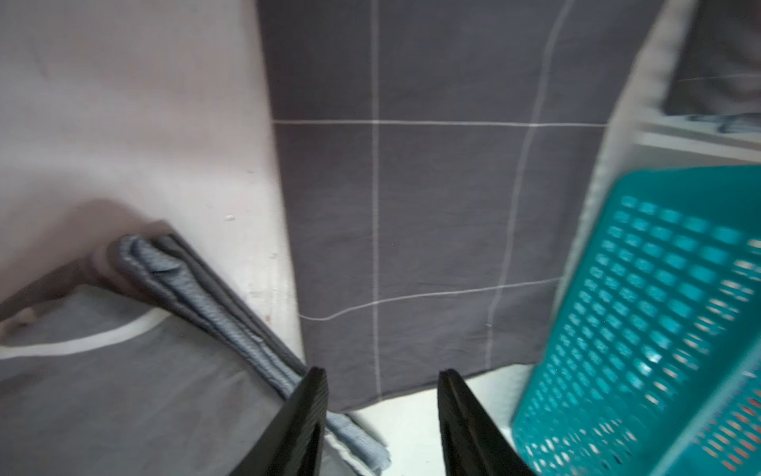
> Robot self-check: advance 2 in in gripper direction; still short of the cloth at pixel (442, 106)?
Yep
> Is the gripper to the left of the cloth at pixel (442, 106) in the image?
Yep
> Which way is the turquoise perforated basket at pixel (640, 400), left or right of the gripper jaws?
Right
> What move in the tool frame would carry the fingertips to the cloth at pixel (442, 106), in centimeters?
Right 3.0 cm / up 8.2 cm / forward 7.9 cm
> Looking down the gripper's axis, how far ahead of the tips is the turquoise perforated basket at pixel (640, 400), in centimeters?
Around 4.0 cm
